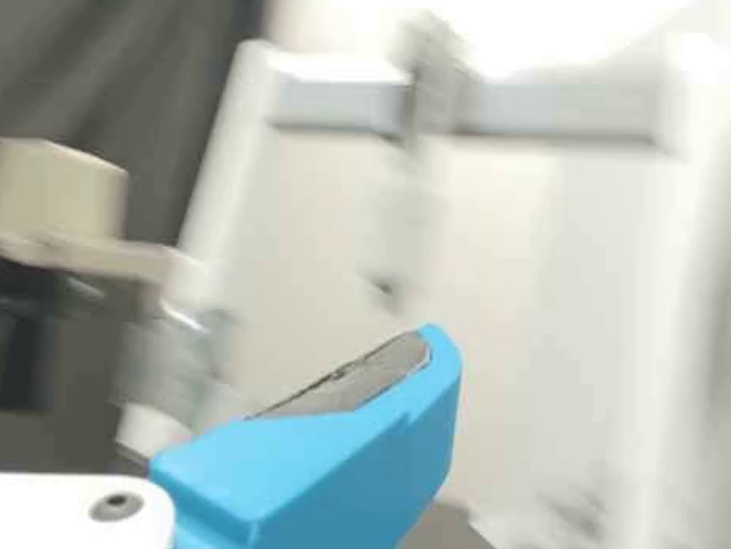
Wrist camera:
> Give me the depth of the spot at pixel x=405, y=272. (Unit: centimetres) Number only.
34.8
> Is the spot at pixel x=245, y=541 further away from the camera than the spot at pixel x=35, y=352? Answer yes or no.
no
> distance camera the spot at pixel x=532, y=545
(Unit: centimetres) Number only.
35.3
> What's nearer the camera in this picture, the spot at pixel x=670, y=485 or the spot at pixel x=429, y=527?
spot at pixel x=670, y=485
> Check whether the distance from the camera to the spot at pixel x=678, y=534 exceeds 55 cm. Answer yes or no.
no
